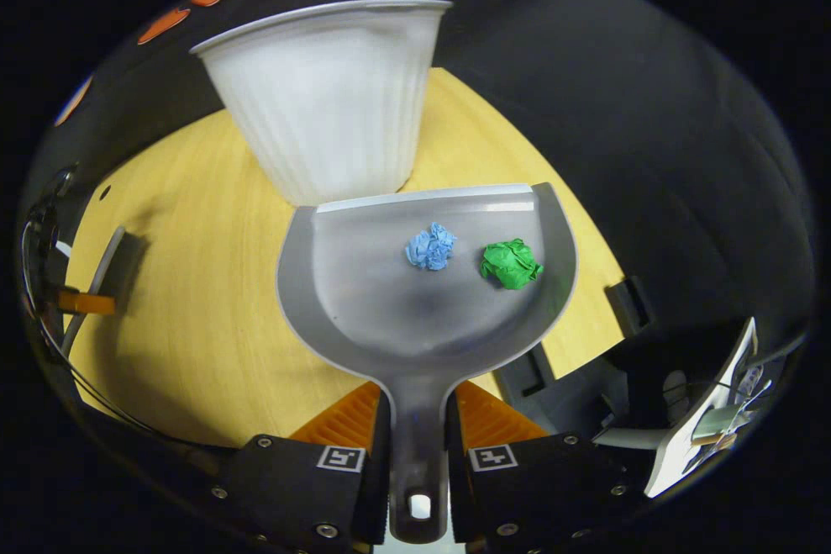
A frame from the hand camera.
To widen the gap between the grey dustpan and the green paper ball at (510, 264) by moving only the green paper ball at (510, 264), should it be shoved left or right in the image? right
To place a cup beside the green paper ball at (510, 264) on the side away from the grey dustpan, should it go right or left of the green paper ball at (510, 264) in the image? right
